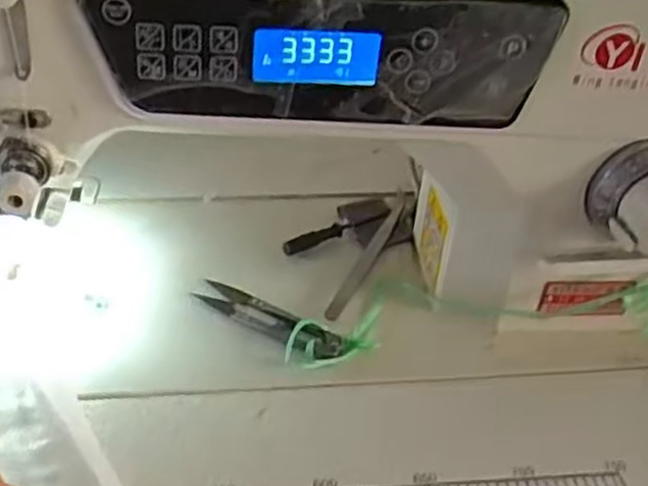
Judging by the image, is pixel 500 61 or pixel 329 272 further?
pixel 329 272

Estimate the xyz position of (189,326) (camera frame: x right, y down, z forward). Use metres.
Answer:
(-0.078, 0.048, 0.466)

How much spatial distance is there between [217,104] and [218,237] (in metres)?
0.172

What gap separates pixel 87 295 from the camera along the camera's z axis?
0.476 metres

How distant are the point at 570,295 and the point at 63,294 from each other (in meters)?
0.294

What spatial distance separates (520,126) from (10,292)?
296mm

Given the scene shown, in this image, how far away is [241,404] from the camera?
42.6 cm

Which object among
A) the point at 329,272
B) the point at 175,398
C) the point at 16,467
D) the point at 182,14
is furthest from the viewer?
the point at 329,272

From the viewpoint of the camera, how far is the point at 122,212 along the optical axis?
1.770 ft

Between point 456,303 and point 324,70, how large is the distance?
18.1cm

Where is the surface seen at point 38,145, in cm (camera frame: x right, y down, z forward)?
(-13.4, -4.6, 37.8)

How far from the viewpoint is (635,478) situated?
0.404 metres

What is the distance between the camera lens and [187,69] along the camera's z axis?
357 mm

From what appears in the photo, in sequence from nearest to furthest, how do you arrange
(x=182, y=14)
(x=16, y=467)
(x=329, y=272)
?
(x=182, y=14)
(x=16, y=467)
(x=329, y=272)

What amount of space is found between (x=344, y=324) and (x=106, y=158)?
0.226 m

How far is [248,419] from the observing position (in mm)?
421

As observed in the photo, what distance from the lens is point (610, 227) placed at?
1.384 feet

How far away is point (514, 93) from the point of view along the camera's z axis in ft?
1.251

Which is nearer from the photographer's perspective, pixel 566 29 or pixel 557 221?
pixel 566 29

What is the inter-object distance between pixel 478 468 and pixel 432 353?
0.253 feet

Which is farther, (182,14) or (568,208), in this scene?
(568,208)

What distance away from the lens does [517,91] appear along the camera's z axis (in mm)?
380

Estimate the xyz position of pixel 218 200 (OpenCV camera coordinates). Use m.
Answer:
(-0.073, -0.029, 0.559)
